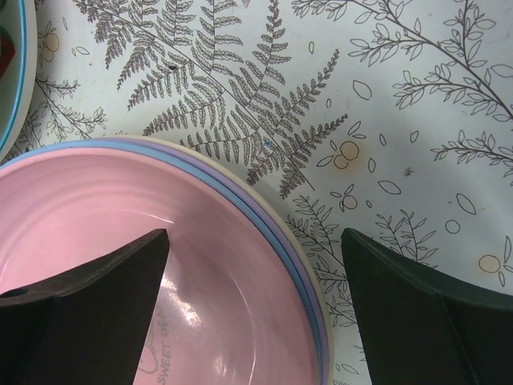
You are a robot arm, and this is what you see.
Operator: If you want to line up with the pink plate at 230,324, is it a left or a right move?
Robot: Left
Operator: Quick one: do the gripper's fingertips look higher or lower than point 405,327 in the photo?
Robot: Higher
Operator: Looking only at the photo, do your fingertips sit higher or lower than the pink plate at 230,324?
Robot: Higher
